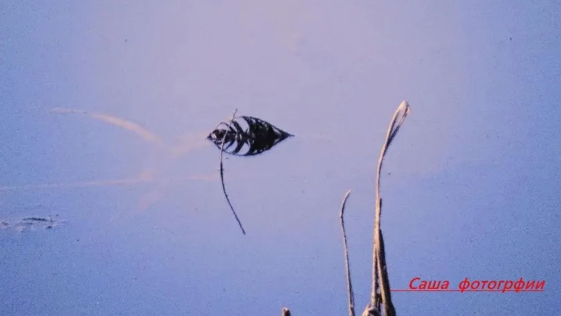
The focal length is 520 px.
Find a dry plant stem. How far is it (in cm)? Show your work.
Pixel: (221, 174)
Opposite edges: (234, 110), (244, 233)
Apparent span = √((244 - 234)² + (233 - 110)²) = 123 px
Actual span ≈ 20.0 cm
Depth = focal length × actual span / apparent span = 520 × 20.0 / 123 = 84.6 cm
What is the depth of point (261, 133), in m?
0.831
